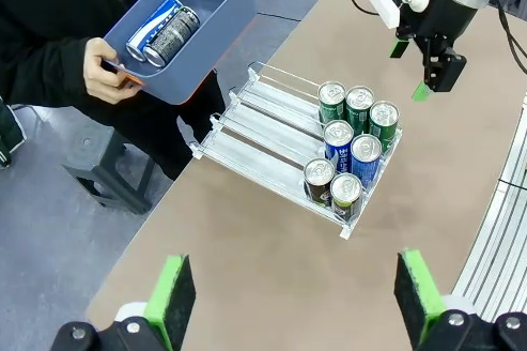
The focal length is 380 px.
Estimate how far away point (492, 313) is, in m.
0.70
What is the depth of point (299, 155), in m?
0.79
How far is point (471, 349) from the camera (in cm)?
9.2
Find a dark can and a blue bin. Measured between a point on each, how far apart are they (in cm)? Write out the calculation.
Dark can: at (319, 171), depth ≈ 63.8 cm
Blue bin: at (228, 18), depth ≈ 65.7 cm
Difference across the image ≈ 31.2 cm
Depth difference = 65.7 - 63.8 = 1.9 cm
Straight-line distance = √(difference across the image² + depth difference²) = √(31.2² + 1.9²) = 31.3 cm
